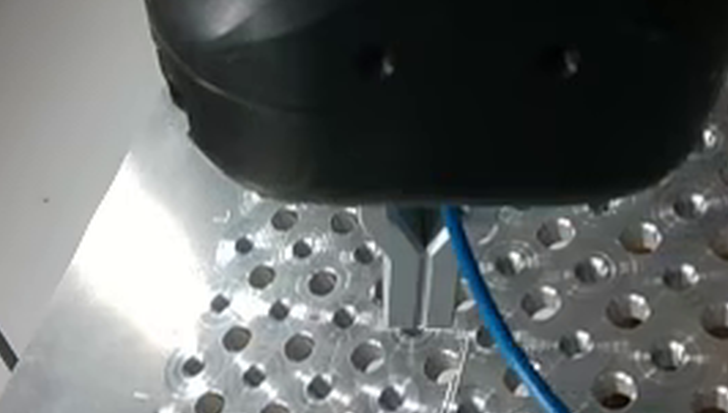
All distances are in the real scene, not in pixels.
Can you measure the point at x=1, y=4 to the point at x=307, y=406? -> About 73.9 inches, straight-line.
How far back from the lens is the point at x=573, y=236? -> Maybe 8.2 inches.
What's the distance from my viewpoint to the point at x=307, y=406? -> Approximately 8.2 inches.
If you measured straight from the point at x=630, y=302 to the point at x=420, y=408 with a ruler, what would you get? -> I get 2.2 inches.
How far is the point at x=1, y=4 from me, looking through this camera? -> 72.6 inches from the camera.
